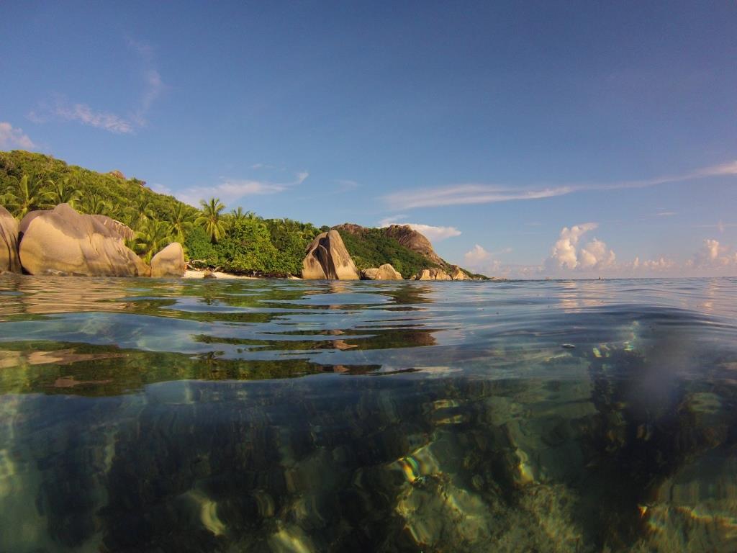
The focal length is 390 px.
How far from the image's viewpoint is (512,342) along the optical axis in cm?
354

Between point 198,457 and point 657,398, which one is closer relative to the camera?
point 198,457

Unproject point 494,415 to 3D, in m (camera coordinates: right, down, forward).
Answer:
(0.69, 0.76, 2.14)

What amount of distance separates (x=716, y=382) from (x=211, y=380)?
3.22 meters

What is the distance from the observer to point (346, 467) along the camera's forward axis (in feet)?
5.86

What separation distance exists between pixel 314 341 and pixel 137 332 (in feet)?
6.28

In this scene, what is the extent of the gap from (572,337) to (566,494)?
85.1 inches

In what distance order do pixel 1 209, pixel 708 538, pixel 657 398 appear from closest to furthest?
pixel 708 538 → pixel 657 398 → pixel 1 209

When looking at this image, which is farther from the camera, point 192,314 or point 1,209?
point 1,209

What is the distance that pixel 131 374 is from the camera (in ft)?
8.88

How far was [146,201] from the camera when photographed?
55.6 meters

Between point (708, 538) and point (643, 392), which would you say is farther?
point (643, 392)

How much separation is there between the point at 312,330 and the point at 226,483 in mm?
3074

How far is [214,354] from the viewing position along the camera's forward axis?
333cm

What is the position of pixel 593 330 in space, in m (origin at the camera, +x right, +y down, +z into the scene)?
(2.27, 0.55, 3.92)

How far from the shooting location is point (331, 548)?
1.54 metres

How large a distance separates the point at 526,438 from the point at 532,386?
1.63 ft

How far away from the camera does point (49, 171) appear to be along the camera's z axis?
50.2 m

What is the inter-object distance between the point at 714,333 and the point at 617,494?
2.99 metres

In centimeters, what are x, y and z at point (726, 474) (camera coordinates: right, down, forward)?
(167, 92, 181)

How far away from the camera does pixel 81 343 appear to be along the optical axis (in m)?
3.60

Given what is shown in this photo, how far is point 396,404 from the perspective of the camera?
223 cm

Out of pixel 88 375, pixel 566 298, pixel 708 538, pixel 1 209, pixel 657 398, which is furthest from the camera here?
pixel 1 209
